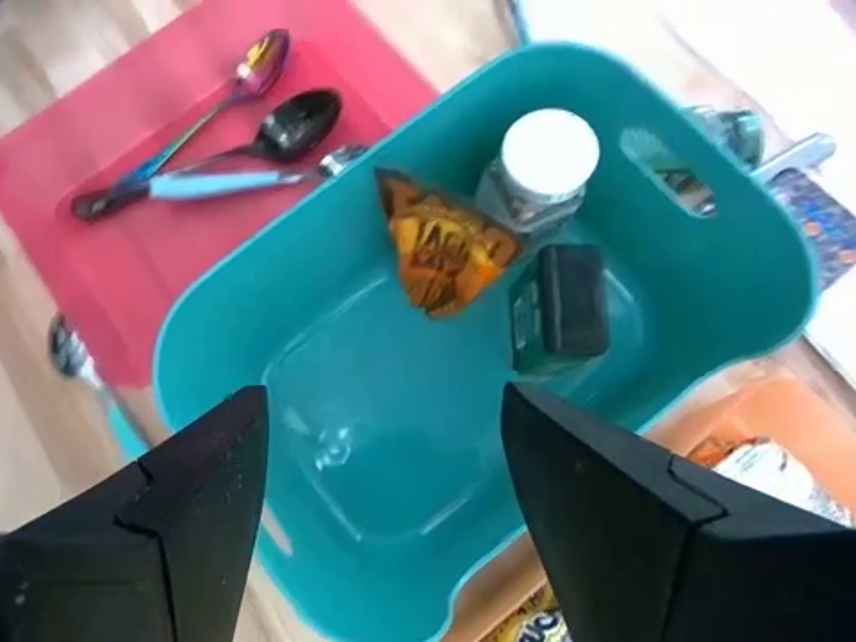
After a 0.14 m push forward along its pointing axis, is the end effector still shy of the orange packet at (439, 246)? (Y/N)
Y.
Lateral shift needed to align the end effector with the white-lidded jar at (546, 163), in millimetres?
88 mm to the right.
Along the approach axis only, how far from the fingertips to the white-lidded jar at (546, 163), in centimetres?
Approx. 19.4 cm.
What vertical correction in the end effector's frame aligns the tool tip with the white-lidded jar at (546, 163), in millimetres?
27 mm up.
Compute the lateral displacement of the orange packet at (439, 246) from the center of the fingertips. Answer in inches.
1.6 in to the right.
